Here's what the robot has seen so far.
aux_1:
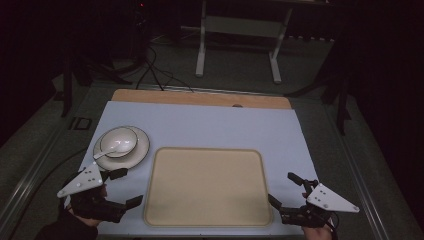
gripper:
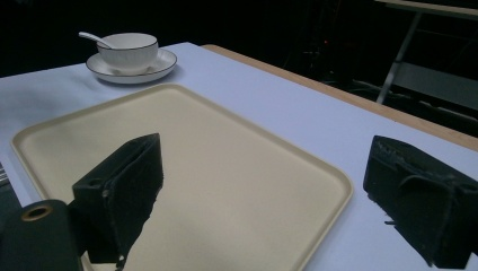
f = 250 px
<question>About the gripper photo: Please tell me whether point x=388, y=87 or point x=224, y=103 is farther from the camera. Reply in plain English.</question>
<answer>Point x=388, y=87 is the more distant one.</answer>
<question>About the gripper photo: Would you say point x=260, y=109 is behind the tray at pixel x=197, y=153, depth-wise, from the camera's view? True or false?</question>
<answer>True</answer>
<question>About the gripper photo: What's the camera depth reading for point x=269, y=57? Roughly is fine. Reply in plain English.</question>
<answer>About 198cm.</answer>
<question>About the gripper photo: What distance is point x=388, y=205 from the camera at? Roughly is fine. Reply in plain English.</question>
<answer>Around 8cm.</answer>
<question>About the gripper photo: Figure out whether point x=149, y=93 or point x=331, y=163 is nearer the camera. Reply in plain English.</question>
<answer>I'd say point x=331, y=163.</answer>
